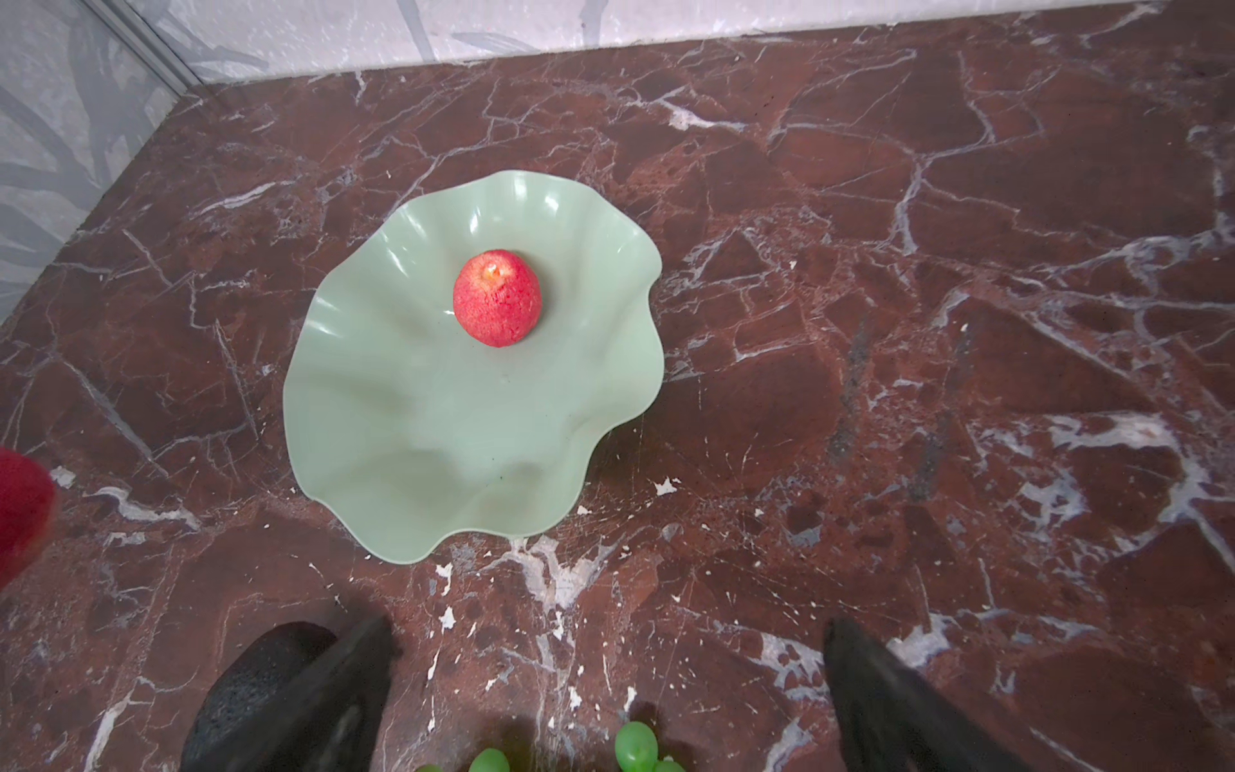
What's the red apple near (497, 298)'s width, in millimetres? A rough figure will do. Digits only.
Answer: 56
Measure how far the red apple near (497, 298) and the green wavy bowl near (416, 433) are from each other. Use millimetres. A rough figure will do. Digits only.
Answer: 102
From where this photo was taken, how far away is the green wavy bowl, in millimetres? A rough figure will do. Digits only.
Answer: 290
